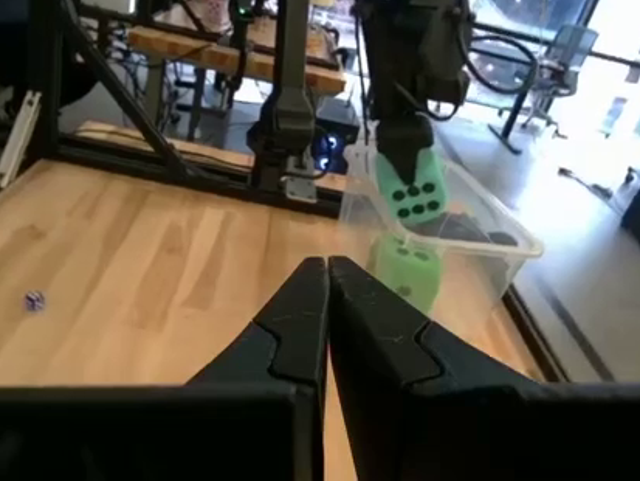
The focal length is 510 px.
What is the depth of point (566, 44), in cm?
456.5
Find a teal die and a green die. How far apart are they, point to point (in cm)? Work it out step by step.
Teal die: at (417, 200), depth ≈ 56.1 cm
Green die: at (406, 266), depth ≈ 54.0 cm
Difference in the image plane ≈ 7.2 cm
Depth difference = 56.1 − 54.0 = 2.1 cm
Straight-line distance = √(difference in the image plane² + depth difference²) = √(7.2² + 2.1²) = 7.5 cm
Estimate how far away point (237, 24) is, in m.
1.880
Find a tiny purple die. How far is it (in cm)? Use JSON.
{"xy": [34, 300], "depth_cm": 52.0}
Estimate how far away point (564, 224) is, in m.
3.143
